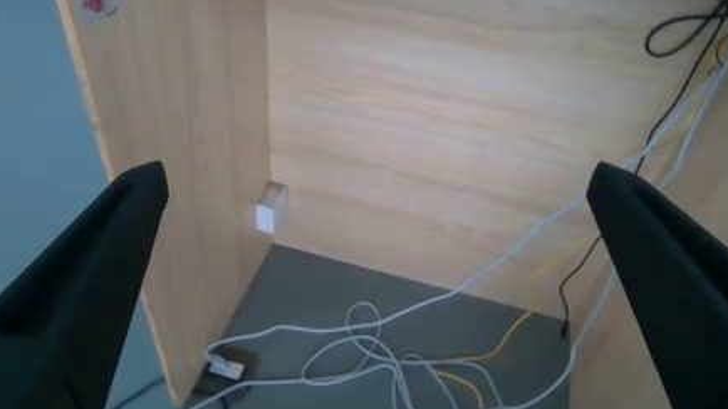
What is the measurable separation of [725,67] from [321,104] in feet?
2.206

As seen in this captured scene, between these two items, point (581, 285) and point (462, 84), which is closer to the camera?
point (462, 84)

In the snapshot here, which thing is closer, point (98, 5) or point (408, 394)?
point (98, 5)

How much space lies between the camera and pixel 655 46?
888mm

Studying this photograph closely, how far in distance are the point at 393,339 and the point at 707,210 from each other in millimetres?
680

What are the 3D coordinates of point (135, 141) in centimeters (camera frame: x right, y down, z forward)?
(-28.2, -7.8, 67.7)

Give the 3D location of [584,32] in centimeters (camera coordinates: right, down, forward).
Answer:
(35.5, -27.6, 89.8)

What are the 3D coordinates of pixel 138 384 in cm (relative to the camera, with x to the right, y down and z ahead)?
(-46.6, 37.4, 114.0)

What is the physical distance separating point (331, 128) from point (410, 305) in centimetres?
46.8

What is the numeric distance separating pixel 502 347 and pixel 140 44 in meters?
0.986

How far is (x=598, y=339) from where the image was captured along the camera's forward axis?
111.5 cm

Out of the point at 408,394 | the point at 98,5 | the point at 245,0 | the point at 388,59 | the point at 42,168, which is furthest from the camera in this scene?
the point at 42,168

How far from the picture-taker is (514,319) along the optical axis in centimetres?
129.8

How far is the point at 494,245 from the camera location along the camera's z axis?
4.072ft

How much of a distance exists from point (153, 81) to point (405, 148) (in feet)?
1.846

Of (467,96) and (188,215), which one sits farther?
(467,96)

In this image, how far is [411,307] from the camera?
130.5cm

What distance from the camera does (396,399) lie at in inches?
46.01

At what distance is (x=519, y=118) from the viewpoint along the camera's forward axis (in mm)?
1020

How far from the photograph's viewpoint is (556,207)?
1.135 metres

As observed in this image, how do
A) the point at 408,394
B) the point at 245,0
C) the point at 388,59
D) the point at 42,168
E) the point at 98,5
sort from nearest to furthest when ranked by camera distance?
the point at 98,5
the point at 245,0
the point at 388,59
the point at 408,394
the point at 42,168

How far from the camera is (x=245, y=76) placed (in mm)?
963

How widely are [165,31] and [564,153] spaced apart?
2.400 ft
